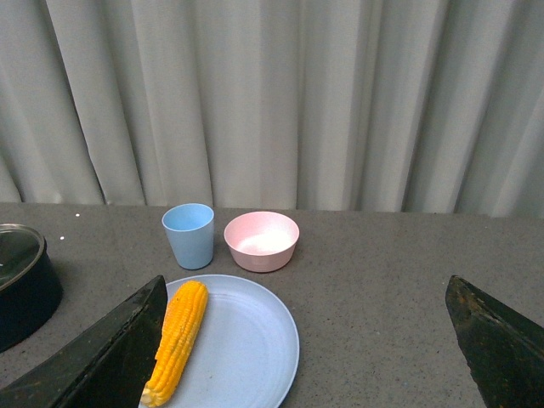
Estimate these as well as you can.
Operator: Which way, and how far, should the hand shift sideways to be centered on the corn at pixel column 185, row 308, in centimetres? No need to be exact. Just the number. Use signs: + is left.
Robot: 11
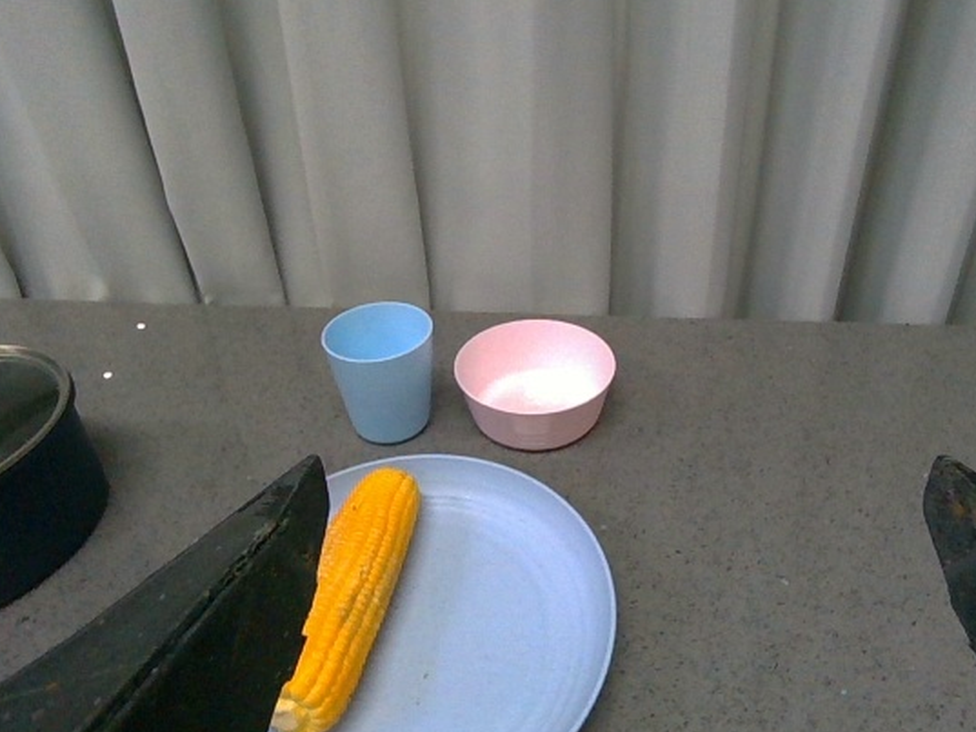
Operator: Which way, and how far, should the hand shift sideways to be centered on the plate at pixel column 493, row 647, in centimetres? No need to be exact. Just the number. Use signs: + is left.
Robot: 4
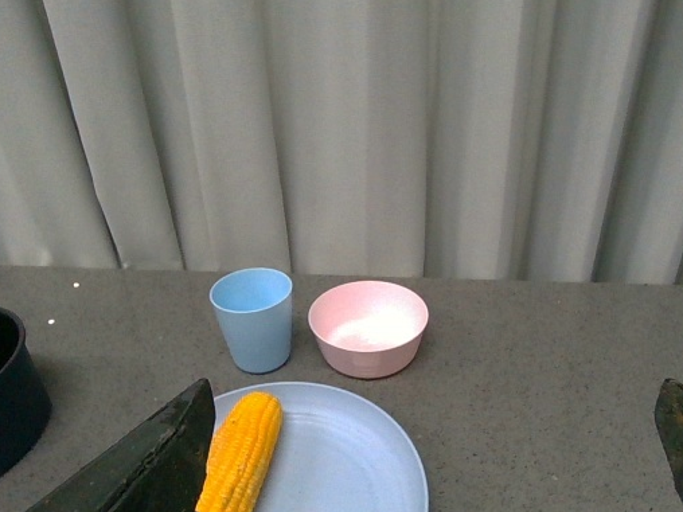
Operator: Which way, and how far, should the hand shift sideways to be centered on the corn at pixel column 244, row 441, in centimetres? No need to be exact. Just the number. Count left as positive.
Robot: 11
